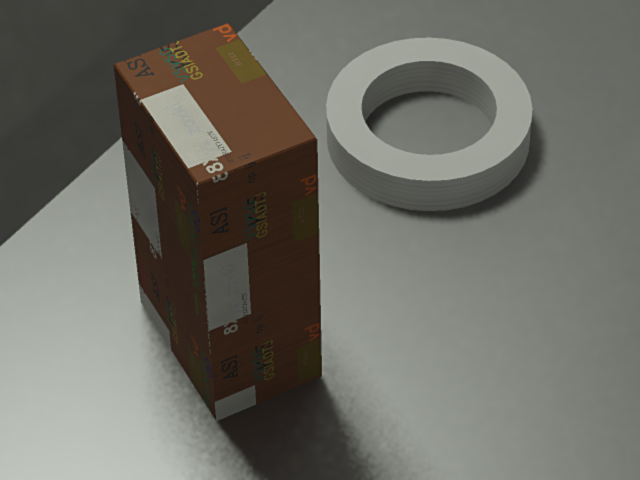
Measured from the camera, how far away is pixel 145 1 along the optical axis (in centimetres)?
152.6

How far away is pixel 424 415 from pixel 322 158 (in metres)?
0.191

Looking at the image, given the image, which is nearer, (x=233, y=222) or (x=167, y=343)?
(x=233, y=222)

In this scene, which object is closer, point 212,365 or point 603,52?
point 212,365

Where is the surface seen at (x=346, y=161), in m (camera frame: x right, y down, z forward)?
(0.015, -0.043, 1.178)

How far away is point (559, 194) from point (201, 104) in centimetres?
27.4

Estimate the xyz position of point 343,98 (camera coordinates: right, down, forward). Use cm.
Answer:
(1.3, -8.0, 120.0)

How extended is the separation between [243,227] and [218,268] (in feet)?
0.082

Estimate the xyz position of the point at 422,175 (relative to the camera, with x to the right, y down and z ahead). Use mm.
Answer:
(56, -35, 1158)

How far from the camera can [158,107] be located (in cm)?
98.3

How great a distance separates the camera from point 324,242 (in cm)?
115.8

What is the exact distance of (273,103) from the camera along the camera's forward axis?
0.983 m

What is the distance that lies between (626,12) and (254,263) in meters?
0.380

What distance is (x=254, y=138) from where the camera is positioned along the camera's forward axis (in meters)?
0.968

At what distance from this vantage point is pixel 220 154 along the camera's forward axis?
96.1cm

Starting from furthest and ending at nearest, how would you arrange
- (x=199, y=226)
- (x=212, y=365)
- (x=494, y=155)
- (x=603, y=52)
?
(x=603, y=52) → (x=494, y=155) → (x=212, y=365) → (x=199, y=226)

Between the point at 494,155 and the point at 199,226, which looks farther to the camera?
the point at 494,155

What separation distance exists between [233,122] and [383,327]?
0.617 ft

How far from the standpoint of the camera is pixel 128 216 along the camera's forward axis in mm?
1173

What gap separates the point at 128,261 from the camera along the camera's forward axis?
3.776 feet

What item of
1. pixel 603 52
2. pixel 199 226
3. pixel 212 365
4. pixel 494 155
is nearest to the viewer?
pixel 199 226

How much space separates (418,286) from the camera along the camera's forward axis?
1.136 metres

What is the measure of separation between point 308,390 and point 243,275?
0.346 ft
